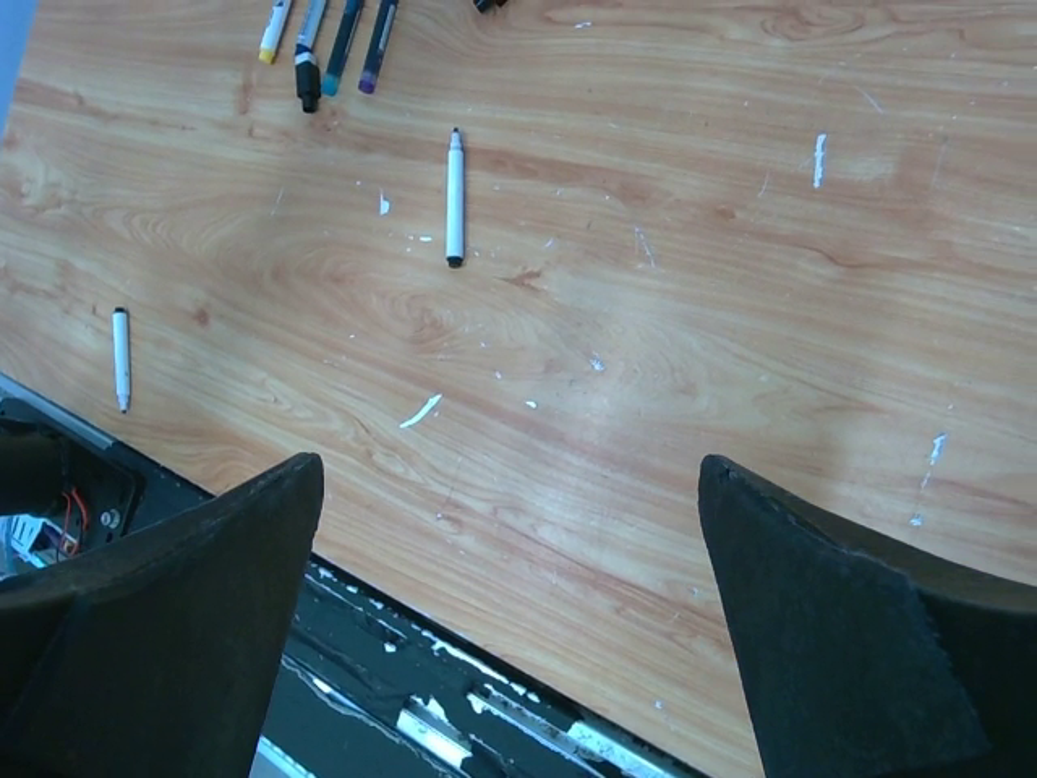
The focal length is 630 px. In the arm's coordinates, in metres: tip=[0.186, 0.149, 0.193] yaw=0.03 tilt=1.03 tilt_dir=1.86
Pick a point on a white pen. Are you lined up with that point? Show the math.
White pen: at (456, 158)
Going straight down, the gripper lands at: (650, 461)
Error right in the picture ≈ -0.111 m
Error up in the picture ≈ 0.181 m
Picture right, in the arm's axes = (cos(yaw), sin(yaw)) = (cos(0.03), sin(0.03)) = (1.000, 0.030)
Picture up, in the arm's axes = (-sin(yaw), cos(yaw)) = (-0.030, 1.000)
Move = error right * picture right + error up * picture up = -0.111 * (1.000, 0.030) + 0.181 * (-0.030, 1.000) = (-0.116, 0.178) m
New position = tip + move = (0.186, 0.149) + (-0.116, 0.178) = (0.070, 0.327) m
Length of the move = sqrt((-0.116)^2 + 0.178^2) = 0.212 m
Lined up (within 0.02 m)? 0.212 >= 0.02, so no
